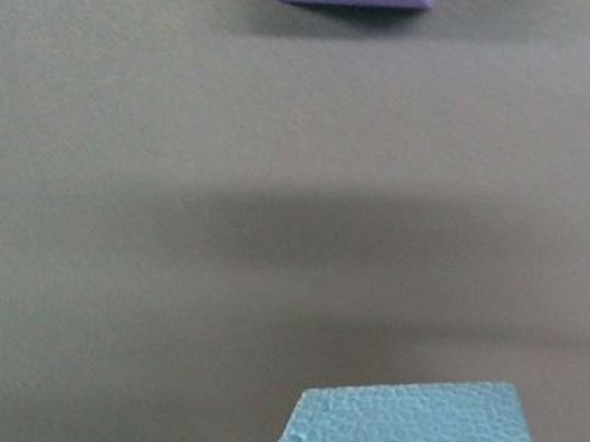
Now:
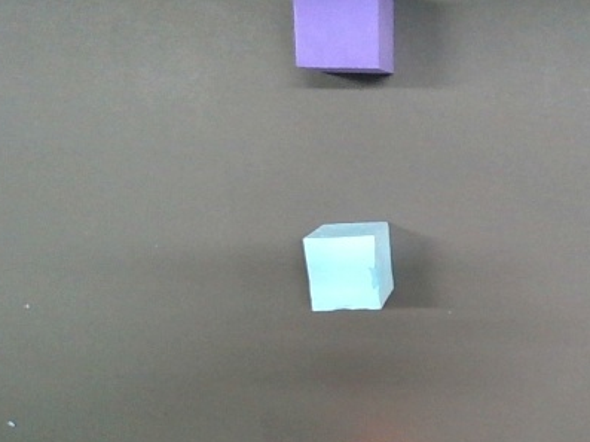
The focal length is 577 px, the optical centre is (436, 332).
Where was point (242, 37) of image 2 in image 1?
out of view
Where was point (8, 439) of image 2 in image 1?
out of view
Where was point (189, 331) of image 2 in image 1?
out of view
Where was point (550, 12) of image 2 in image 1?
out of view
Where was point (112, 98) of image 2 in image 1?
out of view
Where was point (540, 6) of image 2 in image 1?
out of view
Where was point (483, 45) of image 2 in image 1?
out of view
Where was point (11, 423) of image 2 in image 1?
out of view
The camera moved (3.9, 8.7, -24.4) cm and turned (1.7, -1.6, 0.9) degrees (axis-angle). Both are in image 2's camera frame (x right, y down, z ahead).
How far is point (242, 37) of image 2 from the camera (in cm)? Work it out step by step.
Same point in image 1: out of view, so can't triangulate
Depth by eye ≈ 46.2 cm
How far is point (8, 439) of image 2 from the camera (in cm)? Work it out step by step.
Same point in image 1: out of view, so can't triangulate
Depth by eye ≈ 63.7 cm
